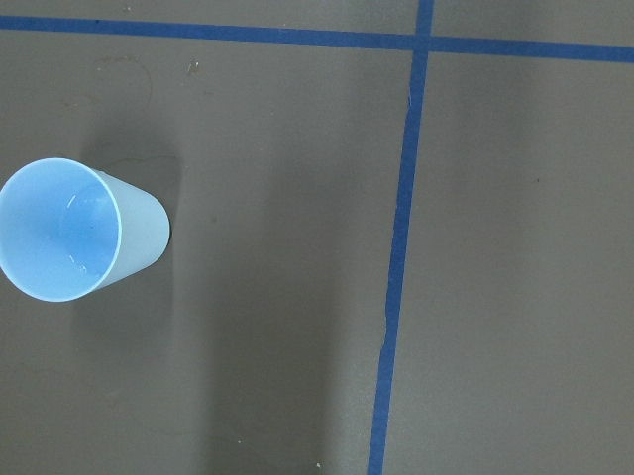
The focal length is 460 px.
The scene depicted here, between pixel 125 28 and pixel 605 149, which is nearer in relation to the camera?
pixel 605 149

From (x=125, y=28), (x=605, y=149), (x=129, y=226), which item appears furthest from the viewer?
(x=125, y=28)

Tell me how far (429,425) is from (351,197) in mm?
162

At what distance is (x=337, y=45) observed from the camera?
1.002 ft

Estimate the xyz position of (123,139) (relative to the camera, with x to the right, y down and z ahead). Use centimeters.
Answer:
(-13.8, -6.9, 32.5)

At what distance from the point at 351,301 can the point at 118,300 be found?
16.7 centimetres

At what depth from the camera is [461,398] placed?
0.30 m

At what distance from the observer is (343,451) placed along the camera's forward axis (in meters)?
0.31

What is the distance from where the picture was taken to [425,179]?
0.989 feet

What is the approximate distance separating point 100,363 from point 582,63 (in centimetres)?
38.6

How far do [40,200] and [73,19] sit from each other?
147mm

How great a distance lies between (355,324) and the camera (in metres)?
0.31

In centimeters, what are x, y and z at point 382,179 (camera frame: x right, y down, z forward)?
(4.4, -3.7, 30.4)

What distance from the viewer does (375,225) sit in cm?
30.6

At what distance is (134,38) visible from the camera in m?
0.32

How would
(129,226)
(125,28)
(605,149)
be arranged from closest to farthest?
1. (129,226)
2. (605,149)
3. (125,28)

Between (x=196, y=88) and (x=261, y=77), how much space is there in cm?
4.6

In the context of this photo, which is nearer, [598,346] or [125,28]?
[598,346]

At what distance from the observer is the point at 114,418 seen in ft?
1.09

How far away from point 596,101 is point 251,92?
224mm

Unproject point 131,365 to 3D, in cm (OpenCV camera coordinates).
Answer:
(-13.4, 9.4, 32.9)

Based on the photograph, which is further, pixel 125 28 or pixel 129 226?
pixel 125 28

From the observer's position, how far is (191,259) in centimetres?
32.1
